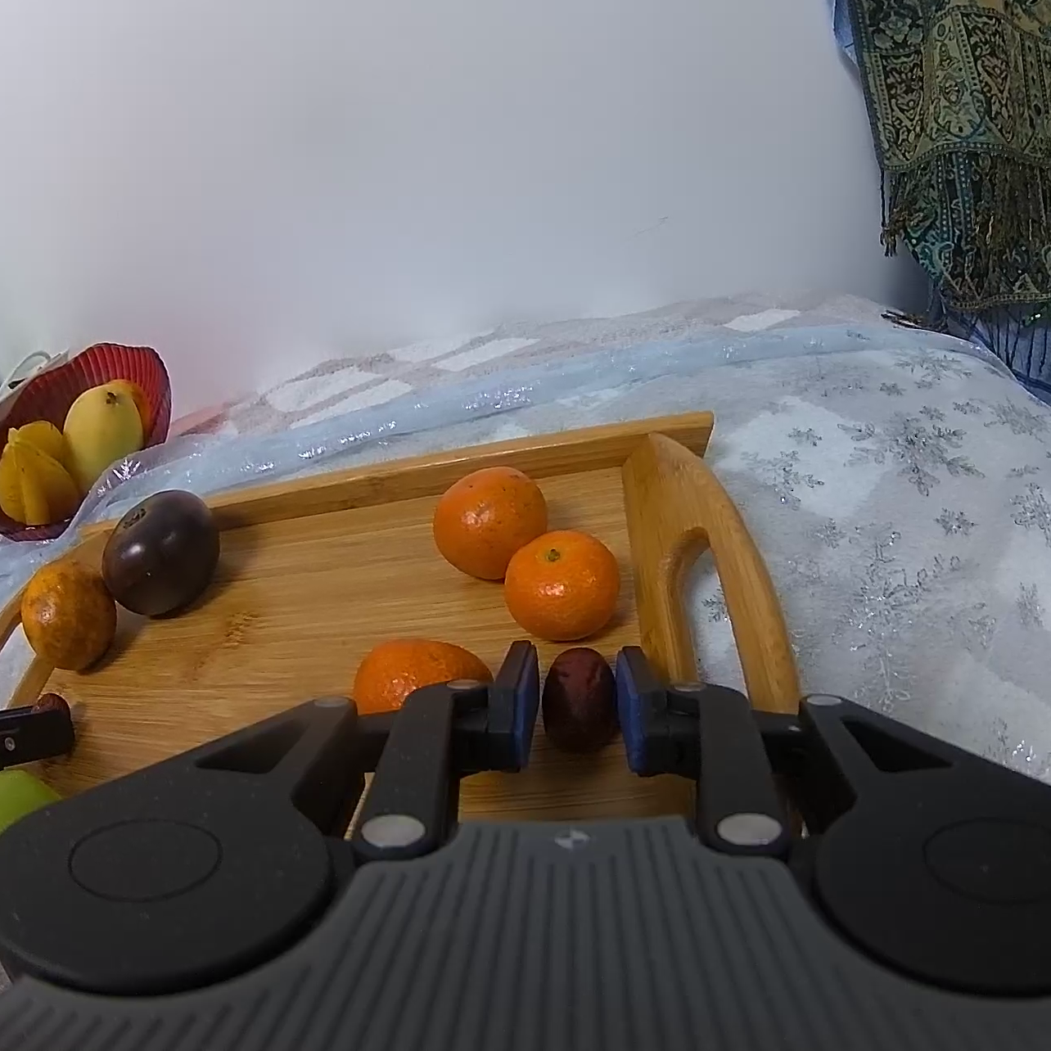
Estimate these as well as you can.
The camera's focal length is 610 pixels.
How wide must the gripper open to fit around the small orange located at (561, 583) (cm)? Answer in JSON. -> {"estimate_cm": 3.6}
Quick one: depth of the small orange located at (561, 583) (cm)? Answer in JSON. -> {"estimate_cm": 18.6}
